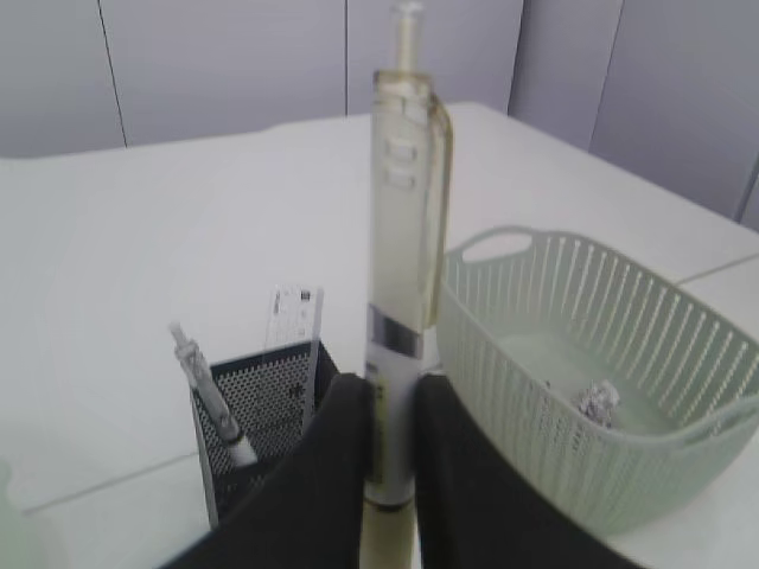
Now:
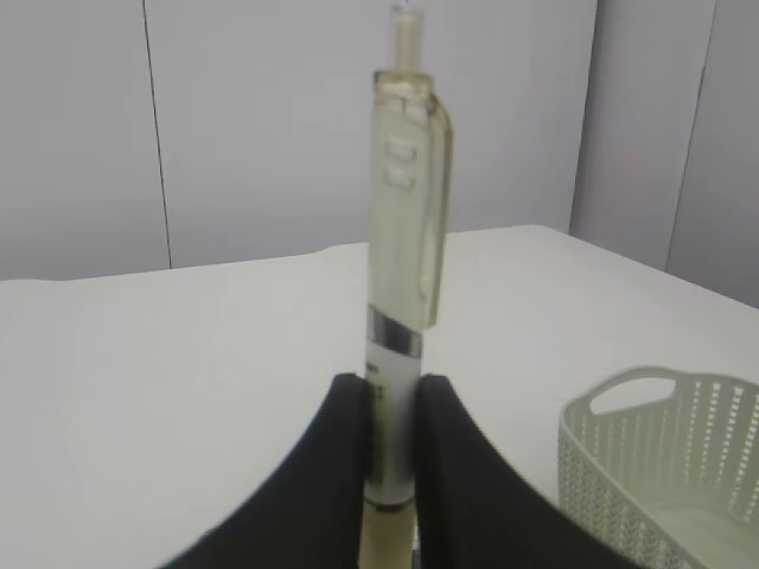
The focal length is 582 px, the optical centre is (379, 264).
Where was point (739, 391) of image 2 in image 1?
[578, 244]
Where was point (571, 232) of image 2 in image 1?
[509, 103]
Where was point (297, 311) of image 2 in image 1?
[245, 186]
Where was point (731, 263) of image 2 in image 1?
[645, 139]
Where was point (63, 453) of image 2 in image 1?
[51, 303]
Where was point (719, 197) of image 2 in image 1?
[640, 76]
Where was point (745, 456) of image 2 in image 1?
[579, 294]
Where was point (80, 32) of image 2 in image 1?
out of view
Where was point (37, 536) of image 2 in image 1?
[40, 361]
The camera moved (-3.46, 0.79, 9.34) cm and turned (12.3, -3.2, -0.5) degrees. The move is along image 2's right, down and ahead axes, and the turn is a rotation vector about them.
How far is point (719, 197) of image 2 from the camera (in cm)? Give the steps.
Match in image 1: (640, 76)
Lens distortion: small
With the camera's turn undone = (640, 76) rotated by (-12.3, 3.2, 0.5) degrees = (669, 206)
Disparity in x = 669 - 719 = -50 px
Pixels from centre = 669 - 379 = 290 px
Depth = (focal length * move right - pixels from centre * move ahead) / disparity = (582 * (-3.46) - 290 * 9.34) / (-50) = (-2013.72 - 2708.6) / (-50) = -4722.32 / (-50) = 94.4 cm
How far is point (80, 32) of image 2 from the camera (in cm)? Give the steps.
Match in image 1: out of view, so can't triangulate
Estimated depth ~ 76.8 cm
